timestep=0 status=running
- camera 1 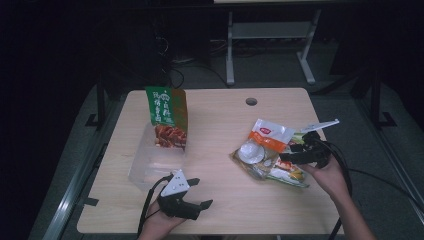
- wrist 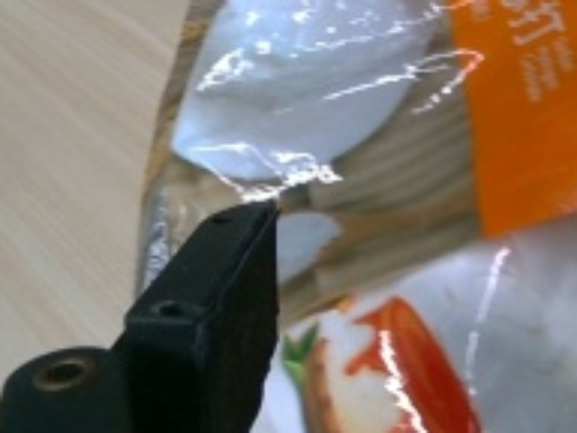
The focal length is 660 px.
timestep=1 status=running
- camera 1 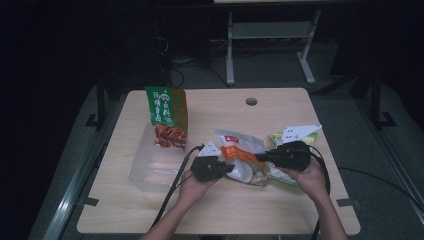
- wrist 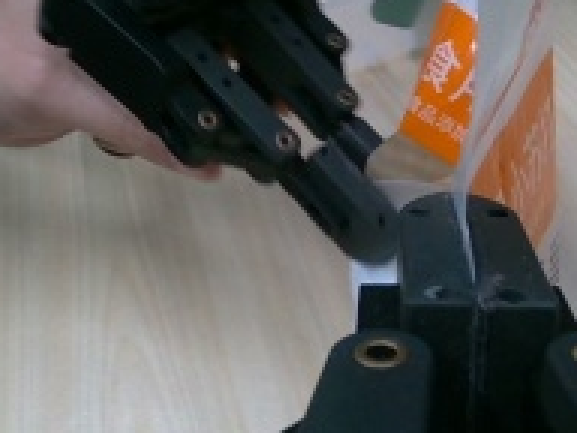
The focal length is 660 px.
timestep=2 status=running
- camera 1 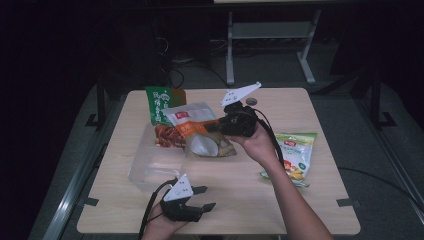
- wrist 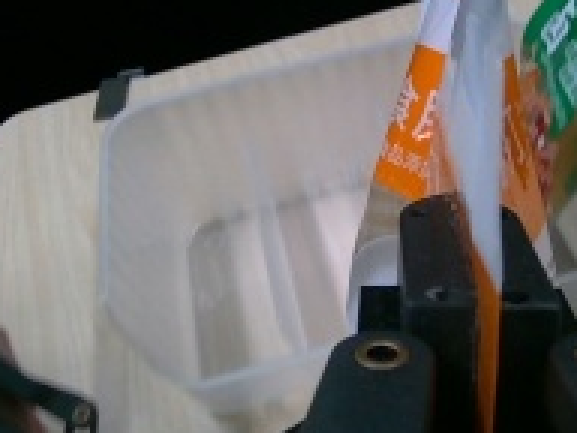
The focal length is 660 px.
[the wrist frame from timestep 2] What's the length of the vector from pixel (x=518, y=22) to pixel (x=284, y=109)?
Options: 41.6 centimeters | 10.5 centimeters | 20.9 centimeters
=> 20.9 centimeters
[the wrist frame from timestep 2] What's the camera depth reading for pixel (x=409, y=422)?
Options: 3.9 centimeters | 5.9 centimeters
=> 5.9 centimeters
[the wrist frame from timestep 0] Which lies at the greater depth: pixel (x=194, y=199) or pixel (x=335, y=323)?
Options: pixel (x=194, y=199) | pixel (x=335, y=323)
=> pixel (x=194, y=199)
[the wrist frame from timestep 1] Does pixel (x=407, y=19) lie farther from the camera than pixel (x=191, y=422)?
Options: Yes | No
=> Yes
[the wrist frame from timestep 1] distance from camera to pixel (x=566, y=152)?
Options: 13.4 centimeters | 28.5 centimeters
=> 28.5 centimeters
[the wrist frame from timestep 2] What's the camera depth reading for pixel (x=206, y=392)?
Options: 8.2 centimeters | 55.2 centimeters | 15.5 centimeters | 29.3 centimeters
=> 29.3 centimeters
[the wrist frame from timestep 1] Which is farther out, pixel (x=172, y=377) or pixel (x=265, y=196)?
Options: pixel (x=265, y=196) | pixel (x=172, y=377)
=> pixel (x=265, y=196)
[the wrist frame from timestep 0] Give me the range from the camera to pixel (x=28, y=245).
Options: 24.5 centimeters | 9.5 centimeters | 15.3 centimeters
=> 24.5 centimeters
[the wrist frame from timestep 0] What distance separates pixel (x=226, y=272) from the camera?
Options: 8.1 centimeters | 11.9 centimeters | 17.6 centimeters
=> 8.1 centimeters
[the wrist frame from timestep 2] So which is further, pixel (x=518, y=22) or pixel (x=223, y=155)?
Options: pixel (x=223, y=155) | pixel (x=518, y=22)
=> pixel (x=518, y=22)
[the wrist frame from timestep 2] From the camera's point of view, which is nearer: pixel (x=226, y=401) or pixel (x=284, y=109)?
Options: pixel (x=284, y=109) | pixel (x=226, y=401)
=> pixel (x=226, y=401)
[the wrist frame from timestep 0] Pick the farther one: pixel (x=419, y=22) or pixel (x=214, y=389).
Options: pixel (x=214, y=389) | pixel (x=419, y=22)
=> pixel (x=419, y=22)
